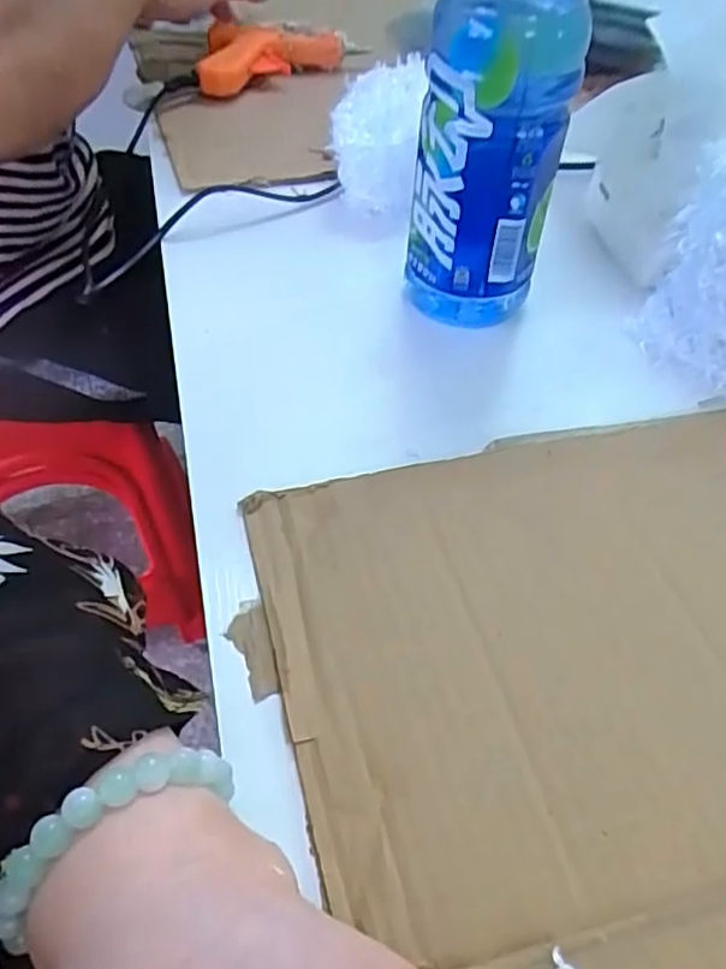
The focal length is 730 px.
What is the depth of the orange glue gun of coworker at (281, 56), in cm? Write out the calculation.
Edge pixels: (200, 58), (339, 70)
Real size ≈ 11.7 cm
Size in the image = √((339 - 200)² + (70 - 58)²) = 140 px
Distance from the camera = focal length × real size / size in the image = 730 × 11.7 / 140 = 61.0 cm
